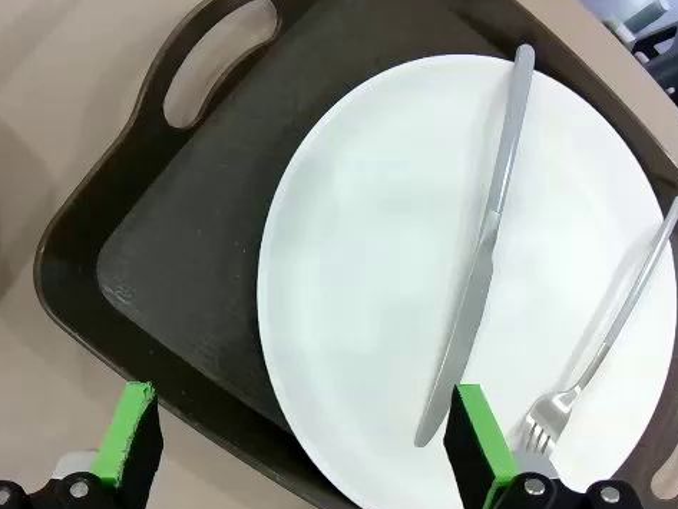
Need the camera-distance difference: the spot at pixel (252, 463) minus the spot at pixel (525, 479). (in cm) Reply in plain English.
The spot at pixel (252, 463) is farther by 12.3 cm.
Now determine: the spot at pixel (5, 267) or the spot at pixel (641, 188), which is farther from the camera? Reply in plain English.
The farther one is the spot at pixel (641, 188).
Tell me the distance from the viewpoint to the spot at pixel (165, 247). (in cm) Reply in plain English.
Estimated at 23.6 cm.
What is the direct line distance between the spot at pixel (641, 188) and the spot at pixel (5, 267), in cm? Reply in plain English.
Best guess: 36.3 cm.
The spot at pixel (627, 426) is less than 60 cm from camera, true?
yes
Looking at this photo, what's the depth of the spot at pixel (635, 83), in cm? Reply in plain English.
Around 31.7 cm.
How far apart are the spot at pixel (165, 247) and the spot at pixel (627, 426) in real space, point to point, in cm? Reply in plain English.
I'd say 28.0 cm.
